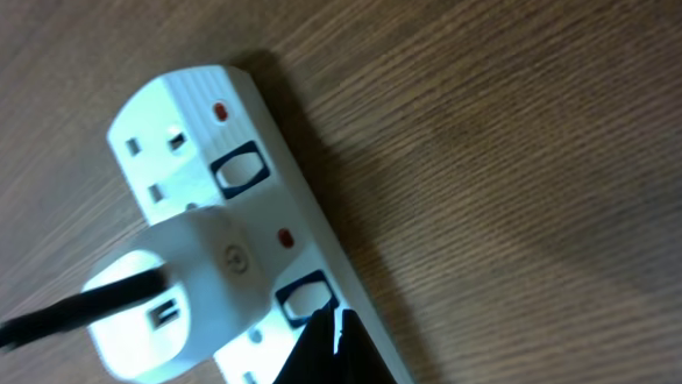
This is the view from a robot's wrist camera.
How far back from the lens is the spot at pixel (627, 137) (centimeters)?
I'd say 11cm.
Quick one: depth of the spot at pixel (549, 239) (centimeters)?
About 12cm from the camera.
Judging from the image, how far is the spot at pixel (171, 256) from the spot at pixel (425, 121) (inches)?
4in
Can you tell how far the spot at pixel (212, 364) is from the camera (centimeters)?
Maybe 19cm.
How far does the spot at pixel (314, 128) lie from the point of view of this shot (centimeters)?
Its depth is about 15cm.
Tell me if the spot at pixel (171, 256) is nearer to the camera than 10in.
Yes
